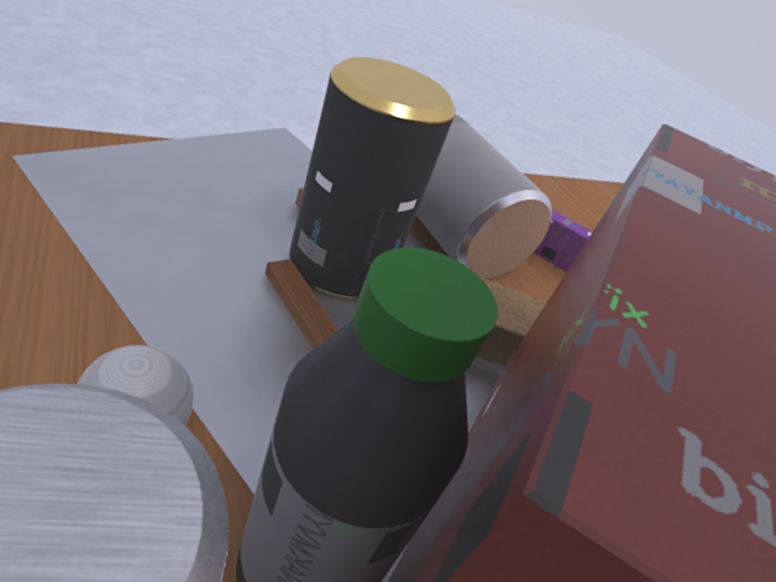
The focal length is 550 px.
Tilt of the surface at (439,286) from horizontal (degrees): 0°
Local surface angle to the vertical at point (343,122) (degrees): 0°
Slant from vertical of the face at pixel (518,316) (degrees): 90°
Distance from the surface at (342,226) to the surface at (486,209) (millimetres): 97 mm
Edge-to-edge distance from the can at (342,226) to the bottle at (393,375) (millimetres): 127 mm
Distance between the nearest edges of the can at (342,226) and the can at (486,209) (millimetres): 33 mm
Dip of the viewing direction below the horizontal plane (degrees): 38°
